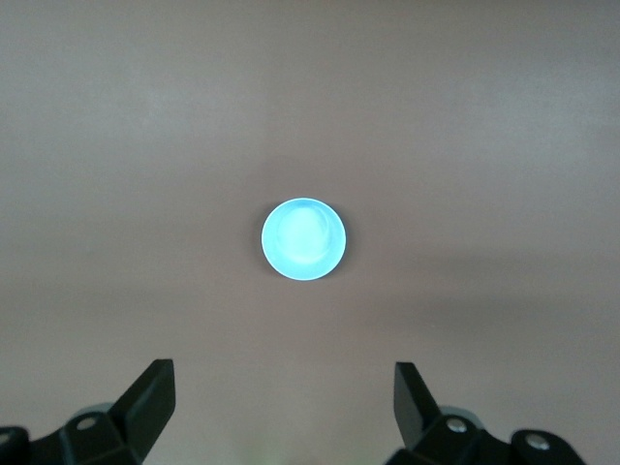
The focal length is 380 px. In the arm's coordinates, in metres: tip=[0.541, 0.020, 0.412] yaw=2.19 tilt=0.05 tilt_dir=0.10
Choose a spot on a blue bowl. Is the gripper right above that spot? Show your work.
Blue bowl: at (304, 240)
Where the gripper would land: (309, 229)
Gap right in the image ~ -0.008 m
Gap up in the image ~ -0.018 m
Image right, in the arm's axes = (cos(yaw), sin(yaw)) = (cos(2.19), sin(2.19)) = (-0.580, 0.814)
Image up, in the arm's axes = (-sin(yaw), cos(yaw)) = (-0.814, -0.580)
Move = gap right * image right + gap up * image up = -0.008 * (-0.580, 0.814) + (-0.018) * (-0.814, -0.580) = (0.019, 0.004) m
Goal = tip + move = (0.541, 0.020) + (0.019, 0.004) = (0.560, 0.024) m
Length of the move = sqrt(0.019**2 + 0.004**2) = 0.019 m
Lined up (within 0.02 m)? 0.019 < 0.02, so yes
